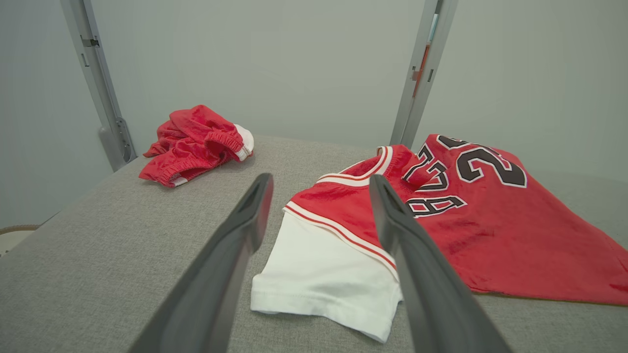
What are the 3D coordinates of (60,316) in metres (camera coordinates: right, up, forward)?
(-0.206, -0.121, 0.182)

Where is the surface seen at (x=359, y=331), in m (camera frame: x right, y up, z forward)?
(0.037, -0.129, 0.187)

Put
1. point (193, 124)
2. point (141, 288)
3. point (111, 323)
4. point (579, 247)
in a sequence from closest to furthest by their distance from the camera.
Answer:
point (111, 323)
point (141, 288)
point (579, 247)
point (193, 124)

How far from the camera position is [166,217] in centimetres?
27.7

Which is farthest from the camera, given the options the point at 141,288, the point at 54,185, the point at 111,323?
the point at 54,185

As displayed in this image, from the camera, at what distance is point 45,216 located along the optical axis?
595mm

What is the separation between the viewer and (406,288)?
0.07 metres

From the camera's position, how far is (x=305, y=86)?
731 mm

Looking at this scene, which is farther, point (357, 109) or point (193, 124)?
point (357, 109)

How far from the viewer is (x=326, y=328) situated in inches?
7.52

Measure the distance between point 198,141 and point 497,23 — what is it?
77.2 cm

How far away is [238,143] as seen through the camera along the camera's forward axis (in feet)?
1.14

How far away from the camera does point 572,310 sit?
0.21 metres

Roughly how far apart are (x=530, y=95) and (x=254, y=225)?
3.003 ft

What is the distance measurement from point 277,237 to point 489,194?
22.6 cm

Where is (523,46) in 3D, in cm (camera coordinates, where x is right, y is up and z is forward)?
(56.6, 33.0, 61.7)

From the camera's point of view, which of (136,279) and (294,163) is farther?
(294,163)

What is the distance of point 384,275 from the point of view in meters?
0.21

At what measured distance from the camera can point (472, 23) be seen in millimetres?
606

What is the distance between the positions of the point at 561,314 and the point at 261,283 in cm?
27.8

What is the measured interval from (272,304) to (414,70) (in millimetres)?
703

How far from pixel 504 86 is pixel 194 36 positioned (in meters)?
0.91

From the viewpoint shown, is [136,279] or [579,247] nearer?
[136,279]
